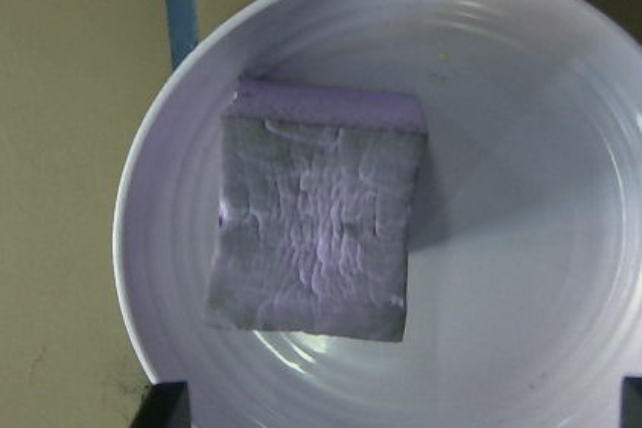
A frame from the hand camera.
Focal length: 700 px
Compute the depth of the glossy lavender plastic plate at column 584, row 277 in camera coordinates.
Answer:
25.3 cm
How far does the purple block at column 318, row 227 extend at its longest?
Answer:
7.6 cm
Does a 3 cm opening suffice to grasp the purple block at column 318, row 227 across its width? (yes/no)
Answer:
no
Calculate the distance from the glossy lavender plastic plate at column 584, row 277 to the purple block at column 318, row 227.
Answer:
11.1 cm
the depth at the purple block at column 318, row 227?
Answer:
19.8 cm
